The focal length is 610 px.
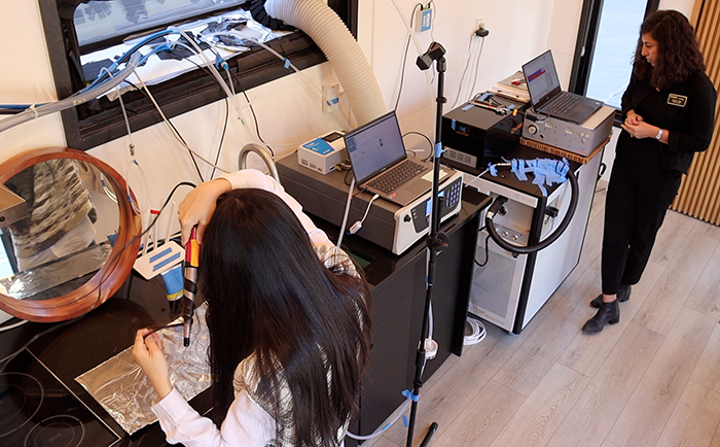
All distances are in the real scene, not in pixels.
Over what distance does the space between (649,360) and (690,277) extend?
0.73 m

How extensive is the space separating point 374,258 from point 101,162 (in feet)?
2.79

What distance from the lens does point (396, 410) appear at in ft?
8.06

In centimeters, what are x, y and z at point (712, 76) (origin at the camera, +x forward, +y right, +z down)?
(329, 189, -78)

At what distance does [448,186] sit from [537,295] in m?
1.07

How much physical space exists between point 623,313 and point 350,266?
1.97 m

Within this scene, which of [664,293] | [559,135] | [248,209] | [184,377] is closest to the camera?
[248,209]

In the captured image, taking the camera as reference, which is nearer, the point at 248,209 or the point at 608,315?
the point at 248,209

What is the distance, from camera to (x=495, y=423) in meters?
2.43

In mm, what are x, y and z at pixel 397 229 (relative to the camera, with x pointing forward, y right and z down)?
(1868, 114, 17)

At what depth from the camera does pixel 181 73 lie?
1.90 meters

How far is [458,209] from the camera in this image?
84.3 inches

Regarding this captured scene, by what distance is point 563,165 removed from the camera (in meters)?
2.53

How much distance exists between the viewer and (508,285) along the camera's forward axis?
2680mm

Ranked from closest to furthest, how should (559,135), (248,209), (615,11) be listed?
(248,209) < (559,135) < (615,11)

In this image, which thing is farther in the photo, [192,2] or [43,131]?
[192,2]

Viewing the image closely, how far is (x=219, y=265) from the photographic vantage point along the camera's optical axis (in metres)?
1.19

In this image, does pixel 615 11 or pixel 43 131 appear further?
pixel 615 11

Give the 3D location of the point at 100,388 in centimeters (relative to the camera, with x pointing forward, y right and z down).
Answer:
(148, -63, 40)

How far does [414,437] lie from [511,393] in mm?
473

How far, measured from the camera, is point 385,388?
226 centimetres

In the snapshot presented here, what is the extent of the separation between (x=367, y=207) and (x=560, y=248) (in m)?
1.30

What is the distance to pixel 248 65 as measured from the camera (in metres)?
2.04
